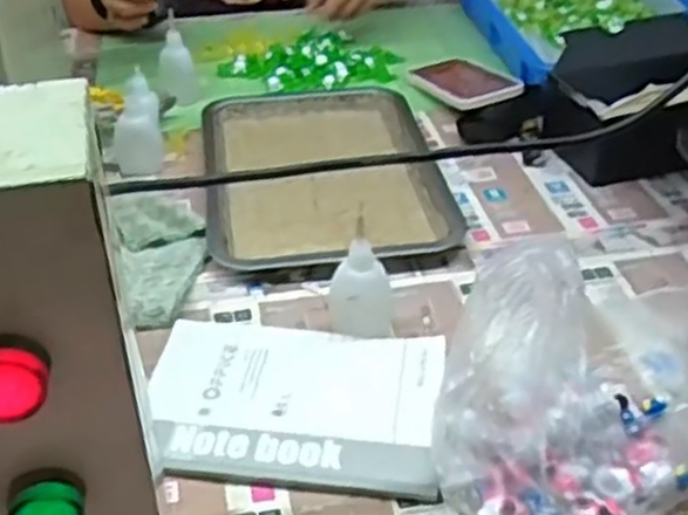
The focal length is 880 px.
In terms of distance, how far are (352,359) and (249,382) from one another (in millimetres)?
73

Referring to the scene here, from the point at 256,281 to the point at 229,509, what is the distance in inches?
8.58

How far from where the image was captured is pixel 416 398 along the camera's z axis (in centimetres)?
57.5

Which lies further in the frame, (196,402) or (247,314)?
(247,314)

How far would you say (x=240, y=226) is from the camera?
74.2cm

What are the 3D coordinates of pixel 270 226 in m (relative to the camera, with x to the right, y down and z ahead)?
(-0.063, -0.026, 0.740)

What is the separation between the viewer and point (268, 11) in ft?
3.720

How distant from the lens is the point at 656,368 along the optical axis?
599 mm

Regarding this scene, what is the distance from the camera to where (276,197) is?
2.561 ft

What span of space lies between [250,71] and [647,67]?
16.49 inches

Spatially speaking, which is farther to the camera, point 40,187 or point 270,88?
point 270,88

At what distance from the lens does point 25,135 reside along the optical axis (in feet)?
0.965

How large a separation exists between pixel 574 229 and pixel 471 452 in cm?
29.4

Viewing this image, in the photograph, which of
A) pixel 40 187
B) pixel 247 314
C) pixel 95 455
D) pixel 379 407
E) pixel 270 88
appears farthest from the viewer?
pixel 270 88

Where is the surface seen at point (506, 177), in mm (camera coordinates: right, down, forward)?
(149, -74, 807)

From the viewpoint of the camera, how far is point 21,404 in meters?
0.295

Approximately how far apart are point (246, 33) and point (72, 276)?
33.83 inches

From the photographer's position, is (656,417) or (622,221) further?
(622,221)

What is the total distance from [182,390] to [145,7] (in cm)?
46.3

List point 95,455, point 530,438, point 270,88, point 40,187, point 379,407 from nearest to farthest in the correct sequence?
point 40,187
point 95,455
point 530,438
point 379,407
point 270,88

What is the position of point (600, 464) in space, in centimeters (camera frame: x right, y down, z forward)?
(14.8, 11.9, 51.0)

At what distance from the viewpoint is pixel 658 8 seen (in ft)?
3.320

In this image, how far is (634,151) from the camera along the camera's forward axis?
0.731 metres
